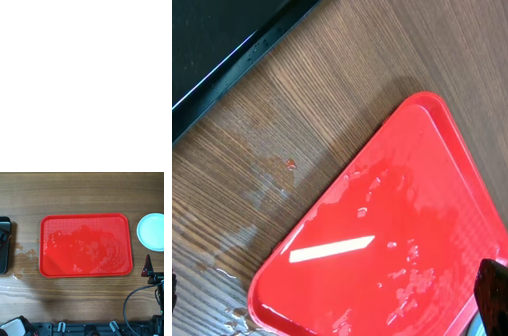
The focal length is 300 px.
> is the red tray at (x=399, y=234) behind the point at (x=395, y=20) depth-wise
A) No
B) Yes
B
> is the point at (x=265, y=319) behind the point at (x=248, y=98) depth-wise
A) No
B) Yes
B
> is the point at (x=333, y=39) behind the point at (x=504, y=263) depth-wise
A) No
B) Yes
A
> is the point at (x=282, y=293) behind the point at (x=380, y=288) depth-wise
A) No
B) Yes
A
